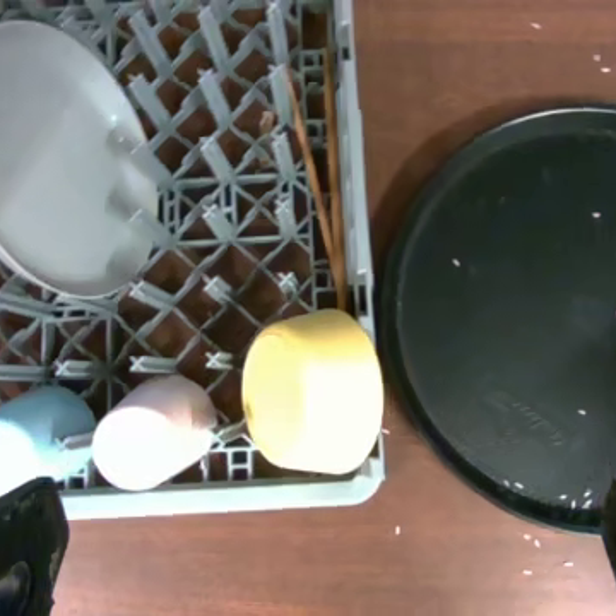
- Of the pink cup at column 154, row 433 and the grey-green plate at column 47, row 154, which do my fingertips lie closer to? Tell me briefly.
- closer: the pink cup
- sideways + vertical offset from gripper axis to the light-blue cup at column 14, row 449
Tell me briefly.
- Move the gripper 8.4 in left and 6.7 in down.
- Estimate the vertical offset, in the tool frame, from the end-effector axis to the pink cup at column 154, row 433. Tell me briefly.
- Move the gripper 6.5 in down.
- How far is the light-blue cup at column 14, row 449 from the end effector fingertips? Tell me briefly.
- Looks like 13.7 in.
